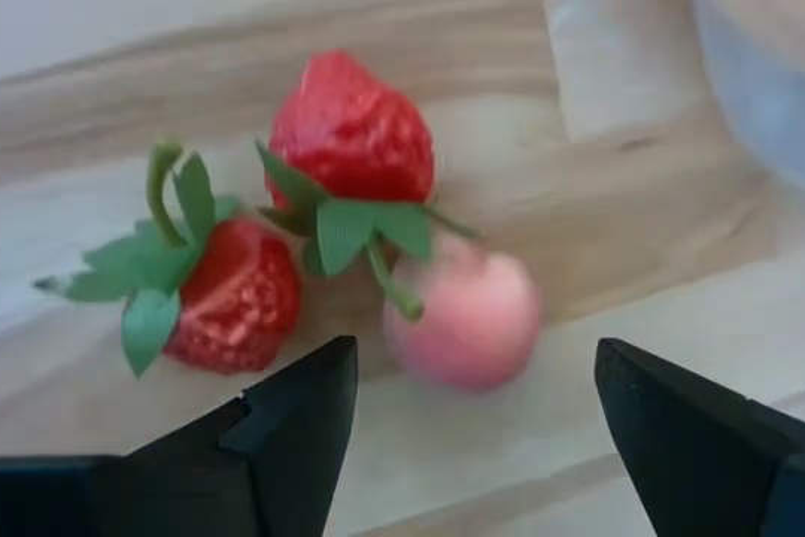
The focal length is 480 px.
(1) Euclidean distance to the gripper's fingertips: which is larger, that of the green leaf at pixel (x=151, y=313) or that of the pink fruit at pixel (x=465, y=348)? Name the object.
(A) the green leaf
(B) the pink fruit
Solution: (A)
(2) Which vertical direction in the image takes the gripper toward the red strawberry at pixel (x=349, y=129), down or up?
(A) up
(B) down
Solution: (A)
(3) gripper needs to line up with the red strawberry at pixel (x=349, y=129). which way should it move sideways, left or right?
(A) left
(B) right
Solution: (A)
